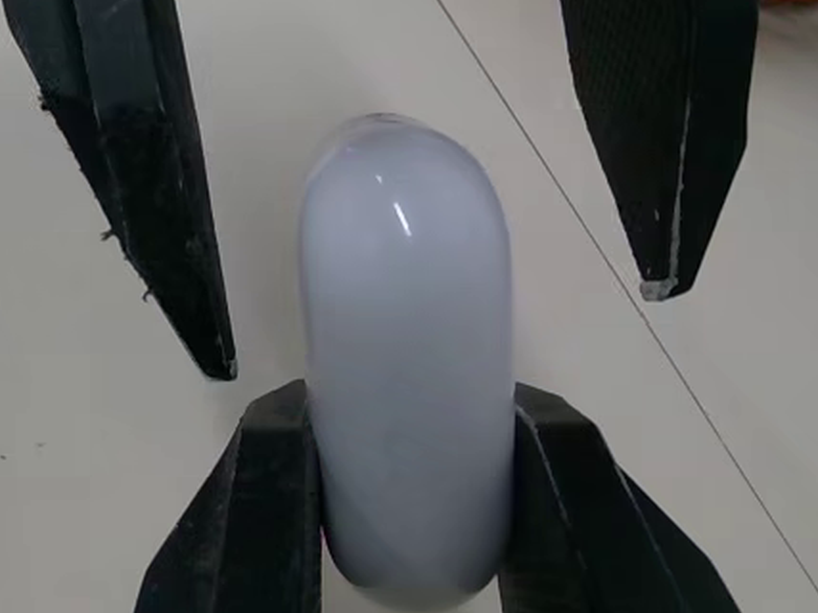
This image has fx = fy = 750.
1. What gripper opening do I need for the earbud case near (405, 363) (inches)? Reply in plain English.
A grasp on the earbud case near (405, 363) requires a jaw opening of about 0.8 inches.
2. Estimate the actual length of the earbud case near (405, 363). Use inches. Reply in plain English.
Tip to tip, the earbud case near (405, 363) measures about 1.9 inches.
